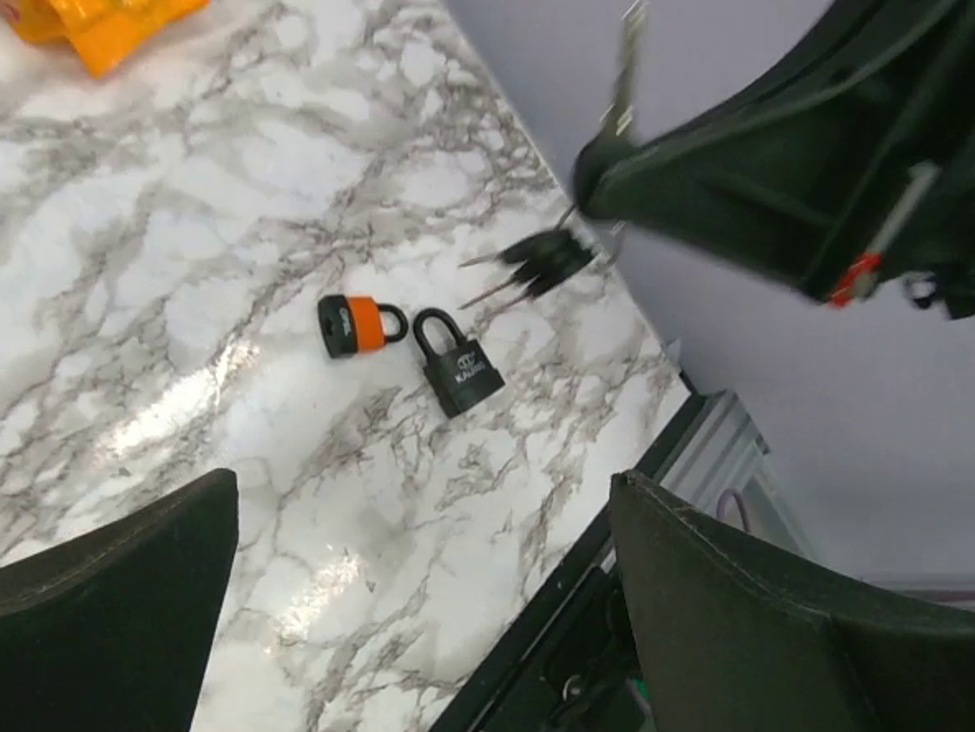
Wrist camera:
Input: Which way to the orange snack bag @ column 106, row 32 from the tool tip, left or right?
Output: I'm going with left.
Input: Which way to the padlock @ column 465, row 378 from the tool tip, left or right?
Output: I'm going with right.
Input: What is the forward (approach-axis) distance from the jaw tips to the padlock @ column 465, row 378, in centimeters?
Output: Roughly 26.7 cm ahead of the tips.
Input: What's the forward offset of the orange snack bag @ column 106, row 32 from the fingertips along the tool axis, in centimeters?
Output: Close to 37.3 cm.
